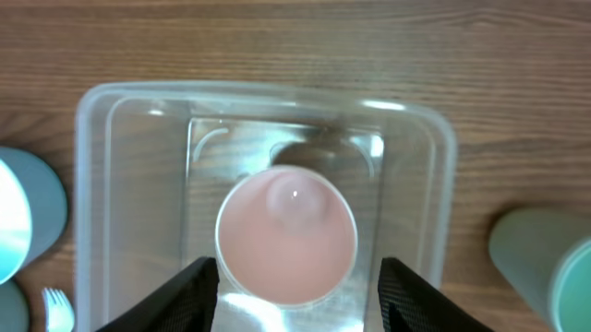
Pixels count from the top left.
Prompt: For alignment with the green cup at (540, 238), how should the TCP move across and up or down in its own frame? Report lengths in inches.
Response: right: 5.7 inches / down: 1.6 inches

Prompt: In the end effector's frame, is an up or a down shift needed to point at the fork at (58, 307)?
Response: down

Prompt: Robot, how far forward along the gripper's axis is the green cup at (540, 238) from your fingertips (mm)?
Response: 69 millimetres

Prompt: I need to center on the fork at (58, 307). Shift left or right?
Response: left

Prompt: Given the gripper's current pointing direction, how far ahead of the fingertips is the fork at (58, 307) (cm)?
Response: 12.4 centimetres

